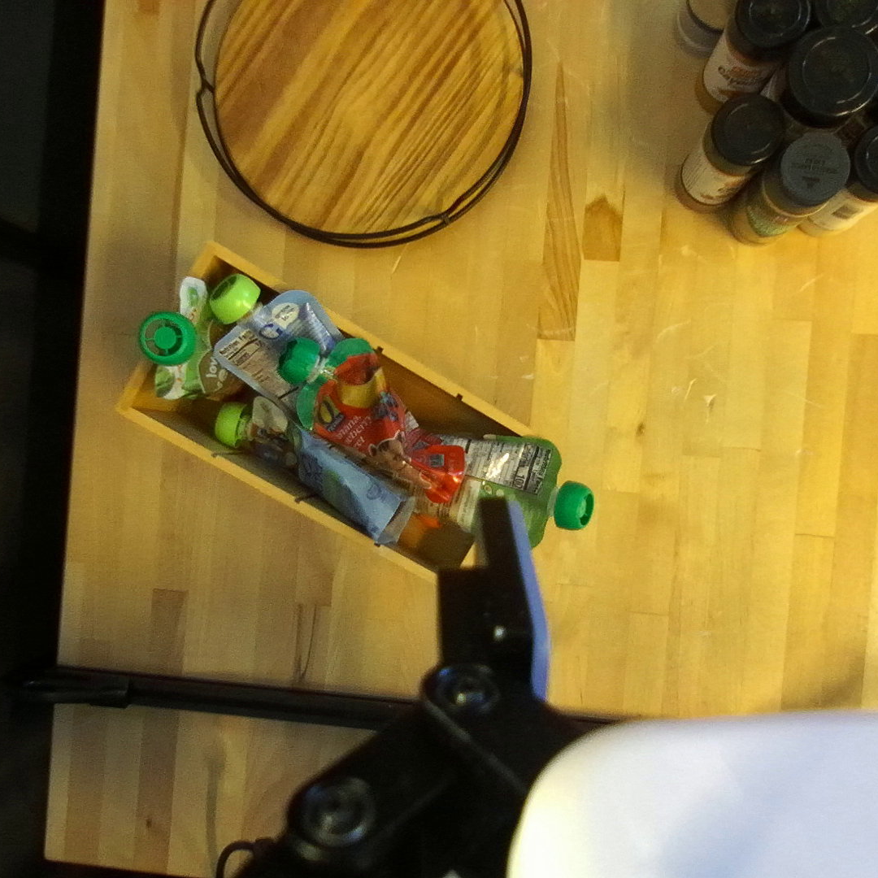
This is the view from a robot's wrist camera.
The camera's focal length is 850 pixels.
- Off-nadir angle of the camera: 4 deg
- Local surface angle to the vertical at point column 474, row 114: 89 deg
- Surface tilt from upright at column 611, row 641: 90 deg
